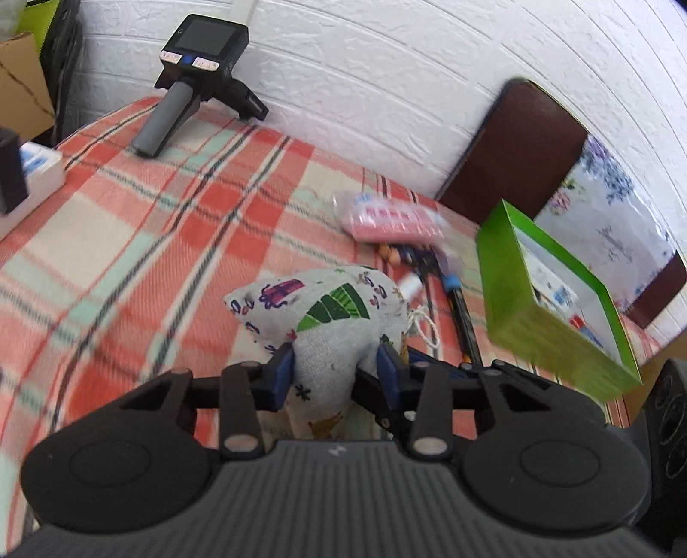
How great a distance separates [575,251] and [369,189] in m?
0.438

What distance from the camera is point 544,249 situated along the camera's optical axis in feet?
1.370

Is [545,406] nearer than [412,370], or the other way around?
[545,406]

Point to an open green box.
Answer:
(554, 292)

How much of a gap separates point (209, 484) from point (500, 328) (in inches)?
11.74

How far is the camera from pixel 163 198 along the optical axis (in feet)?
0.820

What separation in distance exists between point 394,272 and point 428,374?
21.8 cm

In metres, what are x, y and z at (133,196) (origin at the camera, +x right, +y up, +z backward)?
(-0.178, 0.071, -0.238)

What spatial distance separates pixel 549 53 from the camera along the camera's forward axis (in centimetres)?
29.7

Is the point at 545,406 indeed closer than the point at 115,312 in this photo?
Yes

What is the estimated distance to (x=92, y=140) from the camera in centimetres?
25.4

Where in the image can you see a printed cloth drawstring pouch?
[326,309]

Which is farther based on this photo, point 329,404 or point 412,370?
point 329,404

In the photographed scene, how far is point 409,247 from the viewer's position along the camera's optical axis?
12.19 inches

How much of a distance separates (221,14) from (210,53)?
0.137 metres

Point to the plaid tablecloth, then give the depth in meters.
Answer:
(128, 223), 0.219 meters

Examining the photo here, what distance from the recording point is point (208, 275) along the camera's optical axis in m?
0.218

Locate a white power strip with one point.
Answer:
[44,176]

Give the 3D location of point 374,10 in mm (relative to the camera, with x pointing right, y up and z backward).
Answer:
(52, 346, -309)

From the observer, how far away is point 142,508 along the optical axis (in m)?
0.037

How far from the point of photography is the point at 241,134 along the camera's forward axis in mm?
369

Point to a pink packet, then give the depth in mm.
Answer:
(393,216), 281 mm
